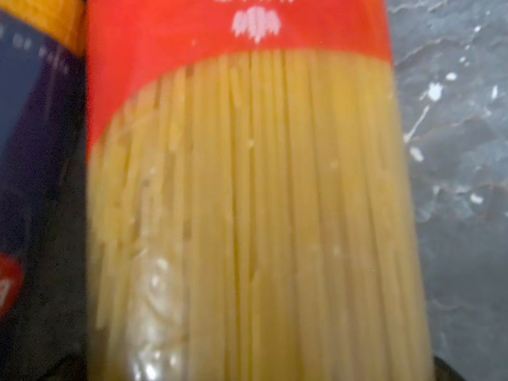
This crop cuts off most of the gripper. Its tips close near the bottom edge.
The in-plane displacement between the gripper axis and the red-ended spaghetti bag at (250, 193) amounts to 0 in to the right and 2 in up.
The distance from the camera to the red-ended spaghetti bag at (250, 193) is 3 in.
